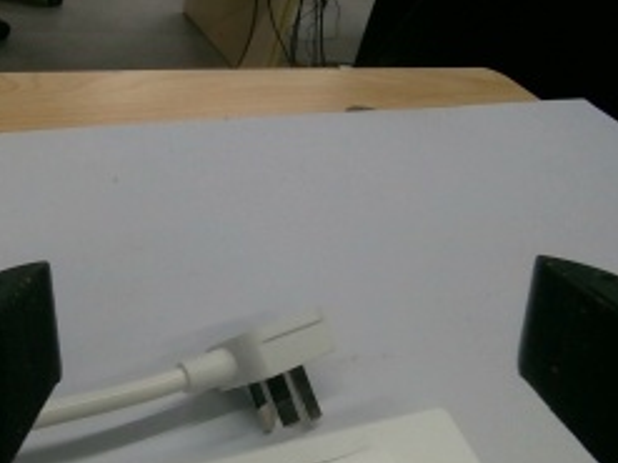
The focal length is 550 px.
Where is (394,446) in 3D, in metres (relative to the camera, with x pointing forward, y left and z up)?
(0.171, -0.026, -0.067)

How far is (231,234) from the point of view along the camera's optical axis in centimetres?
25.7

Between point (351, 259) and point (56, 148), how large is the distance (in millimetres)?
157

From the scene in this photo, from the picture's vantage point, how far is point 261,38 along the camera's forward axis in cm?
159.1

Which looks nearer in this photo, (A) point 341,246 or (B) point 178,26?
(A) point 341,246

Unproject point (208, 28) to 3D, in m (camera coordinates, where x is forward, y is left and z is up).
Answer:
(1.841, 0.344, 0.689)

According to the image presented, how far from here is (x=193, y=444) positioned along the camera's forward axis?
0.174 metres

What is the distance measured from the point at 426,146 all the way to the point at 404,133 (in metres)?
0.017

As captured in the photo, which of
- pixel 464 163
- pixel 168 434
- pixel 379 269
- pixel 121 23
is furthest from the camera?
pixel 121 23

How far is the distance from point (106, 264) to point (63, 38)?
65.24 inches

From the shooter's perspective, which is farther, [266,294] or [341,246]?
[341,246]

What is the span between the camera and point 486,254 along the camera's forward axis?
31.2 cm

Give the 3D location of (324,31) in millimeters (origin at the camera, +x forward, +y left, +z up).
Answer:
(1799, -41, 645)

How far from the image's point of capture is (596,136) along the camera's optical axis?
0.495 m

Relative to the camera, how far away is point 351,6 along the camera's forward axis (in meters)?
1.901

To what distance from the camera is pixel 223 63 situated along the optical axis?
1.772m

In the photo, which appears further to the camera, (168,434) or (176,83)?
(176,83)

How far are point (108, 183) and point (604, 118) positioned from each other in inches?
18.33

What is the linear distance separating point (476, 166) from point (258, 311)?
0.221 metres

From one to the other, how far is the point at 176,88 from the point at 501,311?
0.843 ft

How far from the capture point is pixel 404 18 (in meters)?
1.336

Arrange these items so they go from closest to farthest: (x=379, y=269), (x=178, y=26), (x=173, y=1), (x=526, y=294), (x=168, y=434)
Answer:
(x=168, y=434) < (x=379, y=269) < (x=526, y=294) < (x=178, y=26) < (x=173, y=1)

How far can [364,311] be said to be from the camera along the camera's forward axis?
24.7 cm
